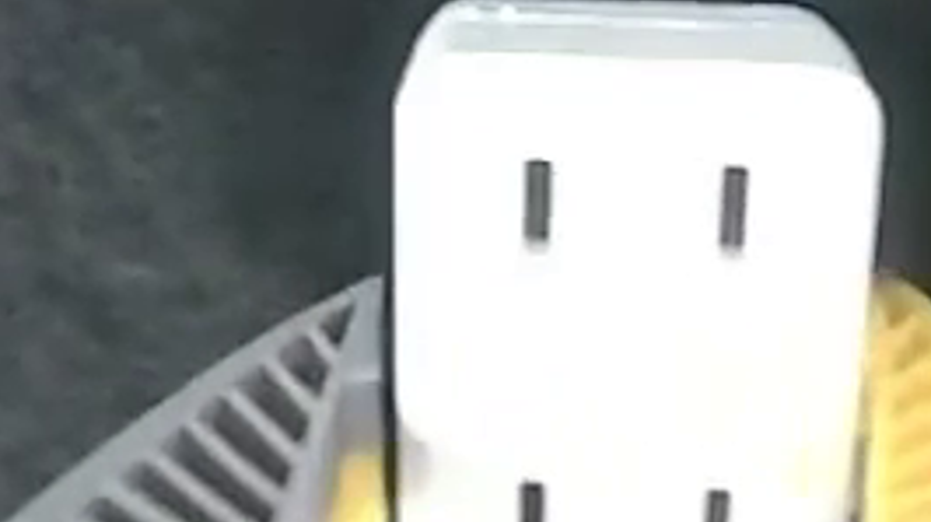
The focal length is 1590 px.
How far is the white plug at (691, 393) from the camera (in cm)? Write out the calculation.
Physical span ≈ 3.3 cm
Edge pixels: (396, 388), (854, 396)
Apparent span = √((854 − 396)² + (396 − 388)²) = 458 px
Distance from the camera = focal length × physical span ÷ apparent span = 1590 × 3.3 ÷ 458 = 11.5 cm
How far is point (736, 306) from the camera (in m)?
0.111
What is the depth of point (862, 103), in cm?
10.6
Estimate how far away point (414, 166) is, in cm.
10.9
